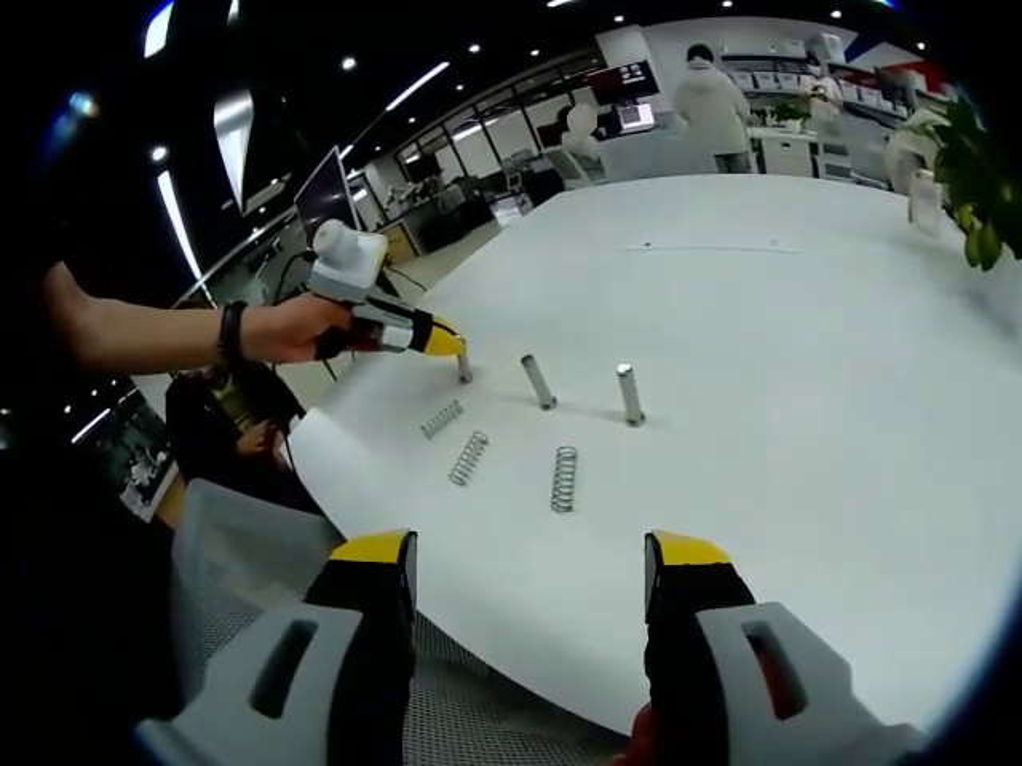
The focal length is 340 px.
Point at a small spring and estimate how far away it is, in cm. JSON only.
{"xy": [476, 442], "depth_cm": 32.5}
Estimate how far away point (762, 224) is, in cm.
44.1
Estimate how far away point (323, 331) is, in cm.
28.9
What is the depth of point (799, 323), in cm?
26.4
